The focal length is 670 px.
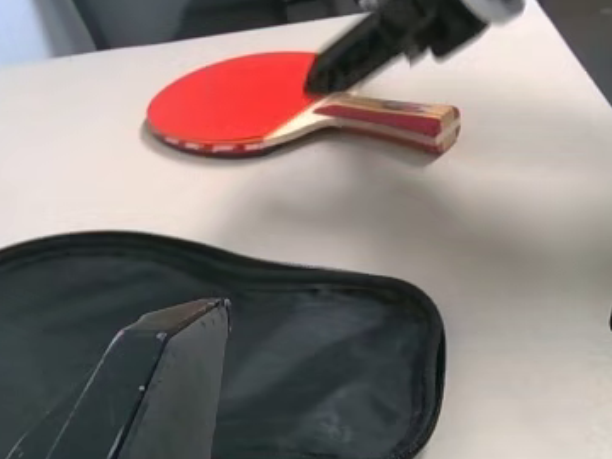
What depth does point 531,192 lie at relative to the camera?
368 millimetres

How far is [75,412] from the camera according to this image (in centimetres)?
6.7

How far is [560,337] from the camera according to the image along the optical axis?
10.86 inches

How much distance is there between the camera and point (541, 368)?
10.42 inches

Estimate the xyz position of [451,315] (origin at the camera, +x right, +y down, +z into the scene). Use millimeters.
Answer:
(66, 39, 299)

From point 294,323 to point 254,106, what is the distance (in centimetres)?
24.0

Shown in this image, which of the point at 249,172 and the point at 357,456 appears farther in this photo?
the point at 249,172

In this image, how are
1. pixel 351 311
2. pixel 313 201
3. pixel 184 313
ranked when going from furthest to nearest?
pixel 313 201 > pixel 351 311 > pixel 184 313

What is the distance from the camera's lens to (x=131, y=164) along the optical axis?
48.1 centimetres

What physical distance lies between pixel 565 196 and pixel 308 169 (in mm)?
161

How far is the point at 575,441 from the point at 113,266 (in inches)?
9.62

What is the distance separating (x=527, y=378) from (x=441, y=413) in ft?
0.13

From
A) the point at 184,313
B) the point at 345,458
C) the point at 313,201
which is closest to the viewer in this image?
the point at 184,313

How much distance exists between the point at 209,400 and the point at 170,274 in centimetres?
26.4

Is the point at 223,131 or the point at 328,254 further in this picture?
the point at 223,131

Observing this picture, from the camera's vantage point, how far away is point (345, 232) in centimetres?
37.1

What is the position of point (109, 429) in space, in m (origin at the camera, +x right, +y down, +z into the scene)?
(-0.019, 0.019, 0.065)

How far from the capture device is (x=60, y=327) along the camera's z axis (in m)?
0.33

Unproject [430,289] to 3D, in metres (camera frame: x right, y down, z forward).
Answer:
(0.060, 0.029, 0.316)

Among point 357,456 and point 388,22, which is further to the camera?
point 388,22

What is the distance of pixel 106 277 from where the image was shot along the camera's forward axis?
35.6 centimetres

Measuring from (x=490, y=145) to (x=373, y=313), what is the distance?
0.17 m

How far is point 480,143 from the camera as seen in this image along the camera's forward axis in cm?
42.3
